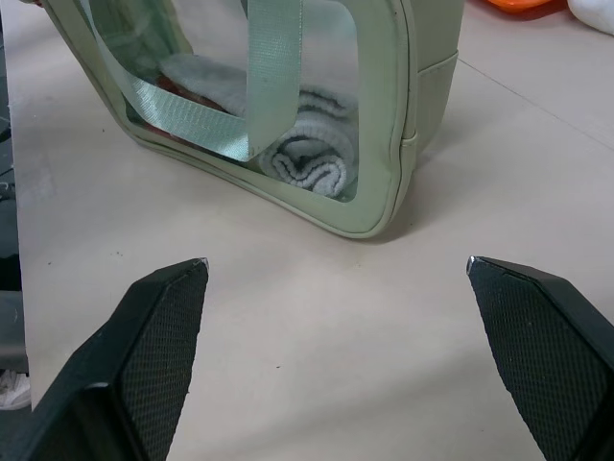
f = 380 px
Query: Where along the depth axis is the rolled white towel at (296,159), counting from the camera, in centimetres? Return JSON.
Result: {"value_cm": 24.0}
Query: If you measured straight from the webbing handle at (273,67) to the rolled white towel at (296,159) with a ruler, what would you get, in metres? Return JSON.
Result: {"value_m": 0.068}
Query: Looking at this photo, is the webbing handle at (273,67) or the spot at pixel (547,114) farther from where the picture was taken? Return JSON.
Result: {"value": "spot at pixel (547,114)"}
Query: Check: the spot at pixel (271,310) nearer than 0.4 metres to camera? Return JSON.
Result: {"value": true}
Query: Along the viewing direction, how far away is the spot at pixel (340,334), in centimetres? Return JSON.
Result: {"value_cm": 20.0}
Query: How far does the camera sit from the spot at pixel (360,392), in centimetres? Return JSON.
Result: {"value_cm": 18.0}
